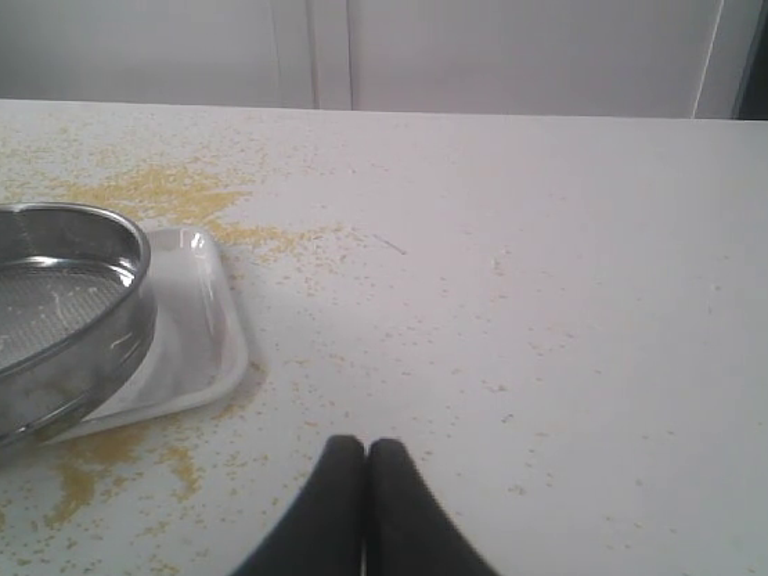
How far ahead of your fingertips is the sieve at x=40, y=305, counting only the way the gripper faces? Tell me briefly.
Roughly 30.8 cm ahead of the tips.

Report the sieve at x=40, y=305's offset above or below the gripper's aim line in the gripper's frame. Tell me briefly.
The gripper should go 8.0 cm down.

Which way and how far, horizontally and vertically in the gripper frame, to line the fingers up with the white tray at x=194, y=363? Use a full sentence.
It's 9.5 cm to the left and 9.7 cm down in the gripper's frame.

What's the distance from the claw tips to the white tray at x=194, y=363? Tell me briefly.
Roughly 29.0 cm.

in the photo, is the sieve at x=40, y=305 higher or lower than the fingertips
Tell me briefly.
In the photo, the sieve at x=40, y=305 appears higher than the fingertips.

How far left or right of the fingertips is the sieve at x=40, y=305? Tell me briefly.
It's 20.2 cm to the left.

